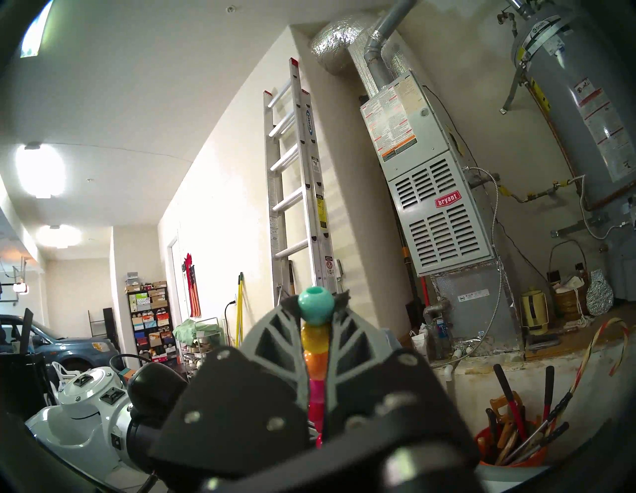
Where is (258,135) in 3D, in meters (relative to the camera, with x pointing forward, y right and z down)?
(2.017, -0.476, -0.907)

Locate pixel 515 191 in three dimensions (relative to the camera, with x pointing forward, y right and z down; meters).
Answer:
(1.393, 1.306, -0.322)

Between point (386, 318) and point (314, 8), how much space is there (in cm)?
236.3

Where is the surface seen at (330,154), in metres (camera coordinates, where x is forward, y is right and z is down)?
(1.496, 0.102, -0.546)

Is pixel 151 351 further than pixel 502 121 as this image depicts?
Yes

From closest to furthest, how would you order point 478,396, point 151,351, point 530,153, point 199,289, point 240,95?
1. point 478,396
2. point 530,153
3. point 240,95
4. point 199,289
5. point 151,351

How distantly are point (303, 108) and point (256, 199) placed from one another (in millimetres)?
856

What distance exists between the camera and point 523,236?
1.367 metres

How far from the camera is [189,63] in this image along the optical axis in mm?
1820

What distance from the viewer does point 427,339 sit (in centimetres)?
120.8

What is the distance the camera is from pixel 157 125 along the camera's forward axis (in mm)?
2348

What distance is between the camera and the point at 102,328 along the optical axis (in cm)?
452.4

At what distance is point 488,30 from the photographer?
4.481 feet

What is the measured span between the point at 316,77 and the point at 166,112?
5.309 ft

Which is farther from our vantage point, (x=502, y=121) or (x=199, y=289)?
(x=199, y=289)

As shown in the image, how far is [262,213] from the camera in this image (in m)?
2.002

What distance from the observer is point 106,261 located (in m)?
5.017

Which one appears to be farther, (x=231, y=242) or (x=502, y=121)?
(x=231, y=242)

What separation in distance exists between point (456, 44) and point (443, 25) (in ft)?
0.774

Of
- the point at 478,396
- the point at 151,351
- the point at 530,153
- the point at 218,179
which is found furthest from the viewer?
the point at 151,351

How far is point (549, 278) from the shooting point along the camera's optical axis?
1060mm

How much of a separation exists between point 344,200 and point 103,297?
612.8 cm

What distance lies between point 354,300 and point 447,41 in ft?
6.951
